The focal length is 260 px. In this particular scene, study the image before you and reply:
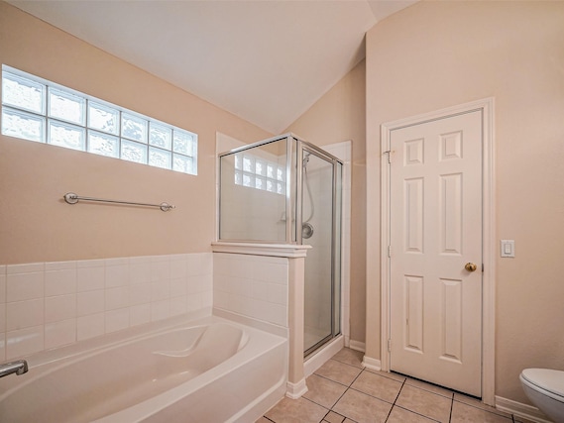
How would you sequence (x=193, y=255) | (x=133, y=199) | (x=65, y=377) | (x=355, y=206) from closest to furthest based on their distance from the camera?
1. (x=65, y=377)
2. (x=133, y=199)
3. (x=193, y=255)
4. (x=355, y=206)

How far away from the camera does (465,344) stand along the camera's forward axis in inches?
70.7

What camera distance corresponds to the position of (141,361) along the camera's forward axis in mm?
1670

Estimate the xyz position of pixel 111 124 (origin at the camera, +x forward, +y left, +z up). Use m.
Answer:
(1.75, 1.18, 0.60)

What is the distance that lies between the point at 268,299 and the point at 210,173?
1200mm

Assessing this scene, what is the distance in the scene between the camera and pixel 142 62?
1.81 m

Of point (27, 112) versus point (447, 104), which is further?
point (447, 104)

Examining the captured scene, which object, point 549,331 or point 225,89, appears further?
point 225,89

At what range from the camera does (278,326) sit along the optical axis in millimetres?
1842

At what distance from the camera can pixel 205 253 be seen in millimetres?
2242

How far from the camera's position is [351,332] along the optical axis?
255cm

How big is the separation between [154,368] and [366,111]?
2.63 metres

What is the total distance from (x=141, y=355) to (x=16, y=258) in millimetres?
915

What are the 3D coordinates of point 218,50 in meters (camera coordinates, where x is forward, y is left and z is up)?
(1.94, 0.48, 1.23)

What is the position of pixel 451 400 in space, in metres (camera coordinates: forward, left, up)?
(1.74, -1.13, -1.27)

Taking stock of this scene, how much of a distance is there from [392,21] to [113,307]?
306 centimetres

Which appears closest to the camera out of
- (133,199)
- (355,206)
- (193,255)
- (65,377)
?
(65,377)

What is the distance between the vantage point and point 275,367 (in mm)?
1701

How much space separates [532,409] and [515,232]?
107 cm

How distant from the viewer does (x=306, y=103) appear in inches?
113

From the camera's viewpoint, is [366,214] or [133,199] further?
[366,214]

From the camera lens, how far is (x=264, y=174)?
2220 mm

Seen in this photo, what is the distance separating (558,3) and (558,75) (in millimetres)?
444
